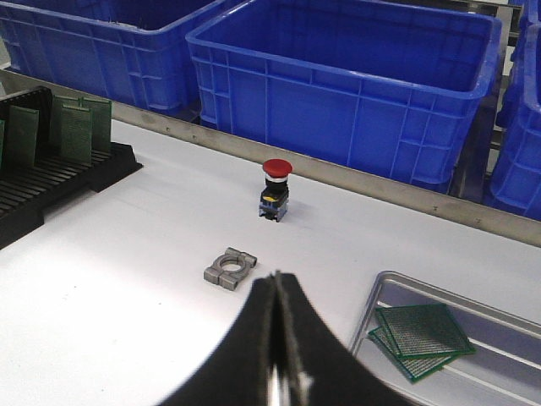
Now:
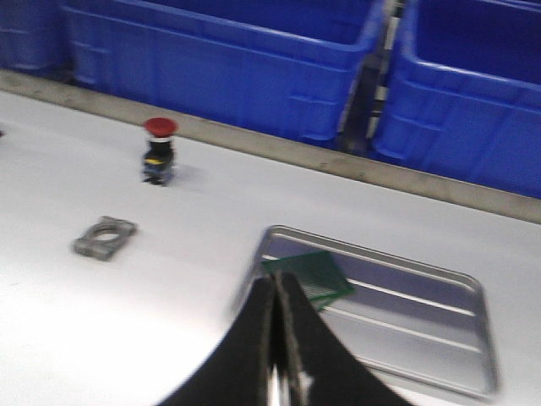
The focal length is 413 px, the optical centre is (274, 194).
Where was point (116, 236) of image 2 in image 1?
[240, 268]
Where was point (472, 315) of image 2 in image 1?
out of view
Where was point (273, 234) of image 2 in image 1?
[386, 280]
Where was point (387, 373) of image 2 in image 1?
out of view
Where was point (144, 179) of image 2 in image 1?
[261, 214]
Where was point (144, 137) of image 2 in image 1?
[258, 173]
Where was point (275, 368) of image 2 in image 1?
on the gripper
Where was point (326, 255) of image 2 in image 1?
[443, 309]
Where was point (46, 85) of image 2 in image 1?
[176, 124]
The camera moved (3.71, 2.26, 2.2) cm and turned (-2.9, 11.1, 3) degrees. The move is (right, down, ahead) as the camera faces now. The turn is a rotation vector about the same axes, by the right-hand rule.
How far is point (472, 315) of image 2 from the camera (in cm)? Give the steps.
In image 1: out of view, so can't triangulate
Depth ≈ 39.8 cm
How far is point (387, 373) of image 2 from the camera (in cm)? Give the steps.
In image 1: out of view, so can't triangulate
Depth ≈ 33.6 cm
